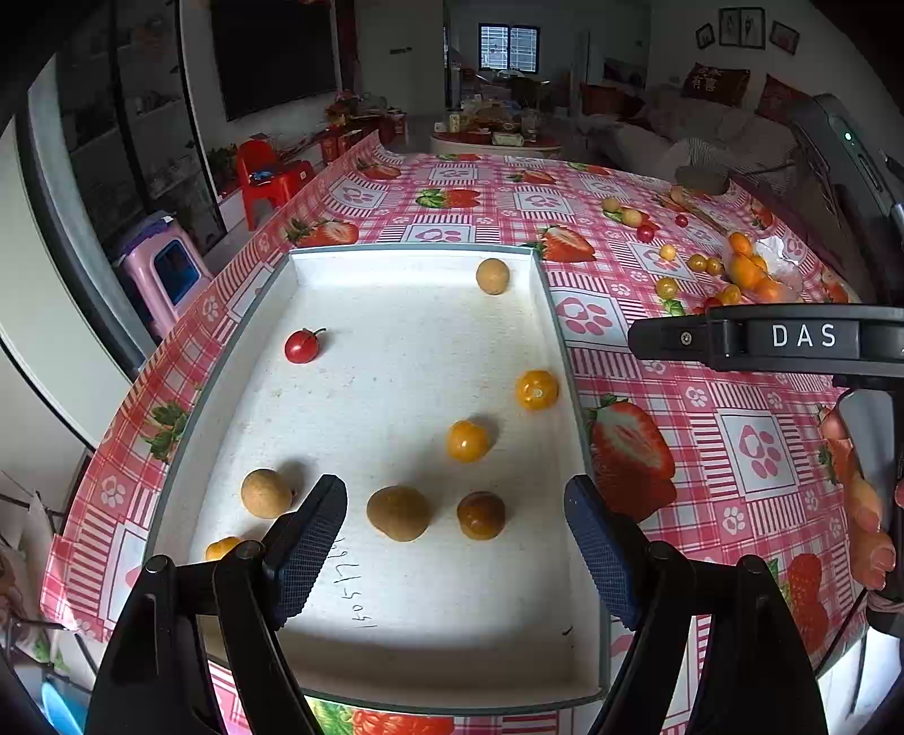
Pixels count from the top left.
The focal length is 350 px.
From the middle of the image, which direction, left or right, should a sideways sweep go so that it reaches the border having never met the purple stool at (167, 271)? Right.
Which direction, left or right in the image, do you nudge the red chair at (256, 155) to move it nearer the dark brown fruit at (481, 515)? Right.
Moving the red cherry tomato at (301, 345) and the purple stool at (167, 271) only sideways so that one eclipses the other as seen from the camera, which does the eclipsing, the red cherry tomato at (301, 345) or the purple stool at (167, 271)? The red cherry tomato.
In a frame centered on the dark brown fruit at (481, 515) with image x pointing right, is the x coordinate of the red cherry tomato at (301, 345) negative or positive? Negative.
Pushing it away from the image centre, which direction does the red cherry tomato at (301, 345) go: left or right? Left.
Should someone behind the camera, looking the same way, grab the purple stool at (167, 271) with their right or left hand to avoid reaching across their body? Left.
